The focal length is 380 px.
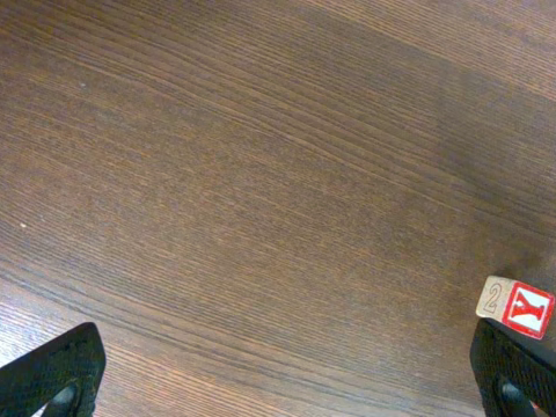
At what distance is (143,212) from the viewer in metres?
0.268

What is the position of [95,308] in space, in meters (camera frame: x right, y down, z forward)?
(-0.126, 0.069, 0.263)

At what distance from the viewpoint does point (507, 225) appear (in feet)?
0.885

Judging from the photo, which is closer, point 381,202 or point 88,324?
point 88,324

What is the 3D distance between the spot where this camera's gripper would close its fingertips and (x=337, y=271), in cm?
17.6

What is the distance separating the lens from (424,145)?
0.274 m

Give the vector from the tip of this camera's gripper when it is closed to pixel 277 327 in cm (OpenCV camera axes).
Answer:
(-0.3, 4.9, 16.8)

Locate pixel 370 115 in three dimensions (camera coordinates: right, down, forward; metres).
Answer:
(0.068, -0.069, 0.276)

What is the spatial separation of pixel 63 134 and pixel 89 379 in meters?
0.232

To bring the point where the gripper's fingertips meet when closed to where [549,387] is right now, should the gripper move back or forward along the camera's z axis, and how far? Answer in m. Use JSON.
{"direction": "back", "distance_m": 0.029}

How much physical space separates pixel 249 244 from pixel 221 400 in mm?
108

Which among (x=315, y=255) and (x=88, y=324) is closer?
(x=88, y=324)

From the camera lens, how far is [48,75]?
0.276 m

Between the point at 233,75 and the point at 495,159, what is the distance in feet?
0.669

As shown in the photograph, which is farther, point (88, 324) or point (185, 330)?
point (185, 330)

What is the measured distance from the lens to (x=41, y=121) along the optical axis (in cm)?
27.3

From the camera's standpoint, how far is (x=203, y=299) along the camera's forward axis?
0.264 metres

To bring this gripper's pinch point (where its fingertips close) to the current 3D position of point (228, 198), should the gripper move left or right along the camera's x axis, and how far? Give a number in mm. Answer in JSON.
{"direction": "left", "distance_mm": 37}

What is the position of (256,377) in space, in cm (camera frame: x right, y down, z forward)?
(-1.5, 11.7, 26.0)

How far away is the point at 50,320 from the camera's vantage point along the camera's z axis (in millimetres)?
262

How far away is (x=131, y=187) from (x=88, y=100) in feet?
0.234

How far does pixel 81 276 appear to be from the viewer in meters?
0.265

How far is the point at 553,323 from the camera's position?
0.264 metres

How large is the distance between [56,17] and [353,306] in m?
0.302

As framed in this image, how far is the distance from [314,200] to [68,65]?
0.204 m
